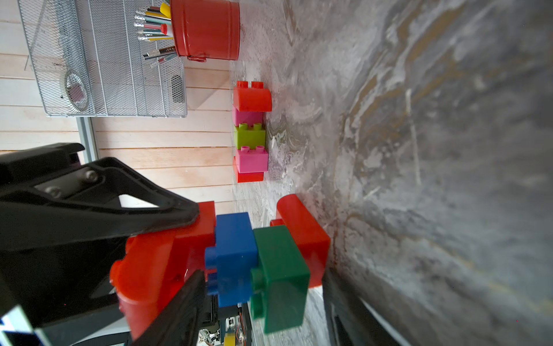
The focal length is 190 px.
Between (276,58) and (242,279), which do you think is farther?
(276,58)

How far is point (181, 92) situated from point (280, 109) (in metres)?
0.47

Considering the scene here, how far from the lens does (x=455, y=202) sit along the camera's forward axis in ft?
0.15

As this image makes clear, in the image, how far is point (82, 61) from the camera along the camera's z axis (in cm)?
46.9

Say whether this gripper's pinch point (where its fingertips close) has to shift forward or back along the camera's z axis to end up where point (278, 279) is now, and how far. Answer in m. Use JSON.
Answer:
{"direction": "back", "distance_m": 0.021}

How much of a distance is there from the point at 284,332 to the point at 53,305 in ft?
0.59

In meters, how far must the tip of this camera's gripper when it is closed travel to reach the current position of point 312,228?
0.03

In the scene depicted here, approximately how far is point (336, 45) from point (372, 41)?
23 millimetres

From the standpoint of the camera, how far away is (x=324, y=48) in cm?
9.7

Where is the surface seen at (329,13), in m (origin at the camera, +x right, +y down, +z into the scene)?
(0.031, -0.070, 0.092)

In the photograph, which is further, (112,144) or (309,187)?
(112,144)

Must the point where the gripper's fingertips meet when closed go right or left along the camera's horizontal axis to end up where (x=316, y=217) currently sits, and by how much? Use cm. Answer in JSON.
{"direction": "right", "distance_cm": 3.0}

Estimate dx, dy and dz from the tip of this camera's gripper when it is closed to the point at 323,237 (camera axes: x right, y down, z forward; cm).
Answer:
(2.8, -1.9, 0.1)

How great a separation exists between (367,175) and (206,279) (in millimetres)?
85

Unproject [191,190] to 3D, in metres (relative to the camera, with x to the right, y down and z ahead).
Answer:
(-0.266, 0.068, 0.697)

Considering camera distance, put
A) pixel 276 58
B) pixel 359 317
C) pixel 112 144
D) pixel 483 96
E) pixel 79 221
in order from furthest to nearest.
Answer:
pixel 112 144, pixel 276 58, pixel 79 221, pixel 359 317, pixel 483 96

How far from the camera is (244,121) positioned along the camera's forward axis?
0.689 ft

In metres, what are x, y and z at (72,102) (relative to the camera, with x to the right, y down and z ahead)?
(-0.482, -0.158, 0.482)

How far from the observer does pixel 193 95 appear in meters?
0.61

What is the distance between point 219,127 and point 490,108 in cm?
66.2

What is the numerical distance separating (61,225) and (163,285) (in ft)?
0.18

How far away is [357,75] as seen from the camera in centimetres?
7.6

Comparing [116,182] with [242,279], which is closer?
[242,279]

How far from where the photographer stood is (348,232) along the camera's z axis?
0.285ft

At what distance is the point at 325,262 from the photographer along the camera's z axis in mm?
98

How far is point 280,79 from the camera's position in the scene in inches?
6.34

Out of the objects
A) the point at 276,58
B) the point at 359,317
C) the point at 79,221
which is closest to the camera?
the point at 359,317
